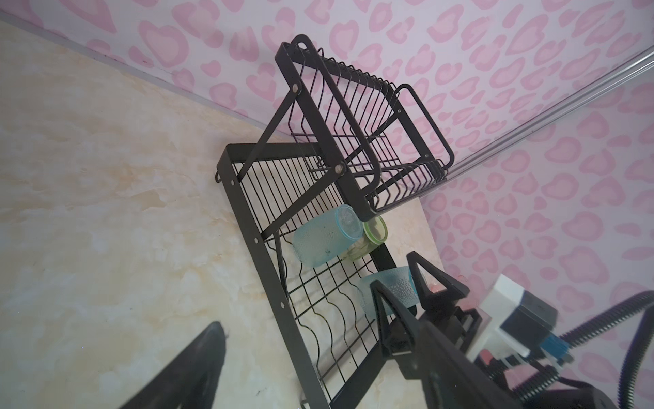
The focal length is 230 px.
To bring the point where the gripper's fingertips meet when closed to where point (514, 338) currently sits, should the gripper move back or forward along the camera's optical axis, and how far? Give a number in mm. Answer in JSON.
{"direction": "forward", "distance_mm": 107}

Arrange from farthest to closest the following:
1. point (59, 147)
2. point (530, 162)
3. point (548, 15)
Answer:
1. point (530, 162)
2. point (548, 15)
3. point (59, 147)

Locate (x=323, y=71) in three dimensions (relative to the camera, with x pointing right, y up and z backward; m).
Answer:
(0.004, 0.120, -0.221)

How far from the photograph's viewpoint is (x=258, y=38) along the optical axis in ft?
1.373

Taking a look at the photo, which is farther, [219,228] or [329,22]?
[329,22]

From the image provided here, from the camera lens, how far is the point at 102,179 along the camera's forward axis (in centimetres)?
30.8

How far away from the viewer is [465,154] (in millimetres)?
803

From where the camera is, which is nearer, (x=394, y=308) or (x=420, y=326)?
(x=420, y=326)

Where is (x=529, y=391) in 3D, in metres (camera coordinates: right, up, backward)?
(0.201, -0.168, -0.218)

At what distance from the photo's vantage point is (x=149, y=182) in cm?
34.1

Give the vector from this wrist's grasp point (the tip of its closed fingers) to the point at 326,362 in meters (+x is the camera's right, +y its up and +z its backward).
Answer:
(0.012, -0.199, -0.289)

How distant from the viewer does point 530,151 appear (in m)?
0.701

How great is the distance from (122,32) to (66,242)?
1.096 ft

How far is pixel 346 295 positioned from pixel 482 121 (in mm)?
629

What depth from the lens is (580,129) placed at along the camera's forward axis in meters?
0.623

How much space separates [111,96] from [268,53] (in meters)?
0.270

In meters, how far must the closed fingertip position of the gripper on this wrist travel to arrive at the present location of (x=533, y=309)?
0.206

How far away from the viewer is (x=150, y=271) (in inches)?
11.73

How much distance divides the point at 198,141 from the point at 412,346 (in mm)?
441

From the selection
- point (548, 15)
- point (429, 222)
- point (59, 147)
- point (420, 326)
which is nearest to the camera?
point (420, 326)

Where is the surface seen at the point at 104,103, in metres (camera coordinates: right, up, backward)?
(-0.330, 0.145, -0.351)

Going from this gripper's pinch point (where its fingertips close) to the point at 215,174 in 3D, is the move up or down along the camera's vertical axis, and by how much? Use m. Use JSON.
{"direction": "up", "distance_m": 0.100}

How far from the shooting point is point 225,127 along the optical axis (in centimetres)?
47.2

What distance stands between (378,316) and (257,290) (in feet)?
0.645

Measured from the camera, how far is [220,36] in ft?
1.336

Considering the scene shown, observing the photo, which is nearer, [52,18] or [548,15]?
[52,18]

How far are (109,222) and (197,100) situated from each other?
0.923ft
